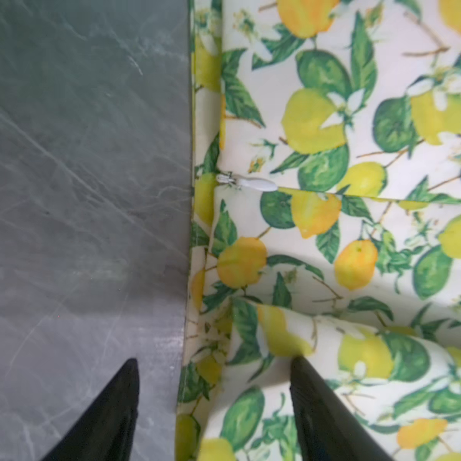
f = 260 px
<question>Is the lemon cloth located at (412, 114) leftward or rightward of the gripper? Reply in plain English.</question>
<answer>It's right for the lemon cloth.</answer>
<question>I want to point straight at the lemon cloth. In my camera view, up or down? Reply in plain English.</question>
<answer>It's up.</answer>
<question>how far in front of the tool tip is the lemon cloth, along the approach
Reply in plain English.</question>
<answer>1.8 inches along the approach axis.</answer>
